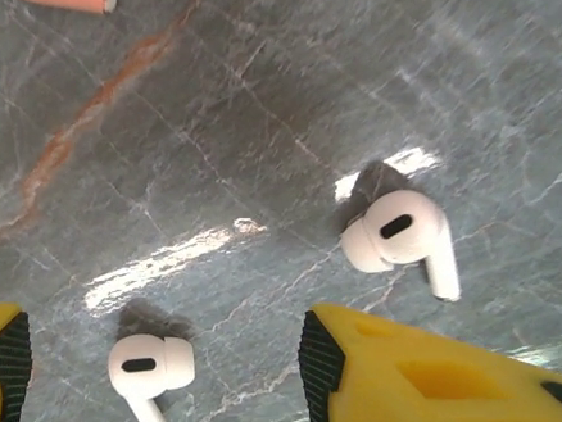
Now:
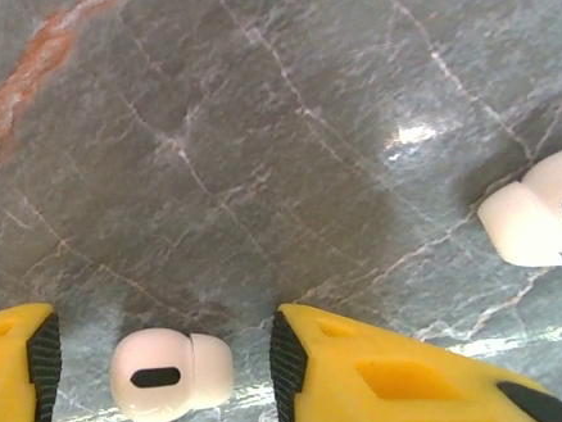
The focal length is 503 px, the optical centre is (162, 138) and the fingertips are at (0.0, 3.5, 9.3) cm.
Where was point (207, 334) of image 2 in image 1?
[176, 337]
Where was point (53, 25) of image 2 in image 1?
[58, 137]
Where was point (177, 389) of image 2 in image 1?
[154, 373]
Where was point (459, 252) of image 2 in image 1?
[339, 267]
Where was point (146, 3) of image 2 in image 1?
[115, 121]
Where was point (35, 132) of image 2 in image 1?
[50, 205]
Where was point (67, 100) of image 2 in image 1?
[70, 183]
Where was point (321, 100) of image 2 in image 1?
[231, 173]
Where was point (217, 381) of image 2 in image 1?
[183, 369]
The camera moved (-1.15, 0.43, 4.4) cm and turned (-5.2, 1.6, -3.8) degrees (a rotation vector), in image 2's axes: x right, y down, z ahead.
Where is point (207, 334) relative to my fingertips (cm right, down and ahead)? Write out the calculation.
Match in image 1: (176, 337)
Lens distortion: small
Corrected for the turn = (176, 337) rotated by (5.2, -1.6, 3.8) degrees = (150, 286)
Shift in x = 150 - 207 = -57 px
Pixels from centre = 150 - 162 = -12 px
Depth = (focal length * move right - pixels from centre * move ahead) / shift = (503 * (-1.15) - (-12) * 4.4) / (-57) = (-578.45 - (-52.8)) / (-57) = -525.65 / (-57) = 9.2 cm
Right of the camera = (x - centre x) * depth / focal length = (207 - 162) * 9.2 / 503 = 0.8 cm
Down from the camera = (y - centre y) * depth / focal length = (334 - 138) * 9.2 / 503 = 3.6 cm
From the fingertips = (right, down, depth) - fingertips = (0.8, 3.6, 9.2) - (0.0, 3.5, 9.3) = (0.8, 0.1, -0.1) cm
If I closed now, would that point be between the fingertips? yes
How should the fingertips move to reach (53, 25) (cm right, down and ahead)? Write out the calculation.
Match in image 1: (58, 137)
Lens distortion: small
Corrected for the turn = (58, 137) rotated by (5.2, -1.6, 3.8) degrees = (45, 84)
Shift in y = 84 - 25 = 59 px
Pixels from centre = 84 - 138 = -54 px
Depth = (focal length * move down - pixels from centre * move ahead) / shift = (503 * 0.43 - (-54) * 4.4) / 59 = (216.29 - (-237.6)) / 59 = 453.89 / 59 = 7.7 cm
Right of the camera = (x - centre x) * depth / focal length = (53 - 162) * 7.7 / 503 = -1.7 cm
Down from the camera = (y - centre y) * depth / focal length = (25 - 138) * 7.7 / 503 = -1.7 cm
From the fingertips = (right, down, depth) - fingertips = (-1.7, -1.7, 7.7) - (0.0, 3.5, 9.3) = (-1.7, -5.2, -1.6) cm
If I closed now, would that point be between the fingertips? no
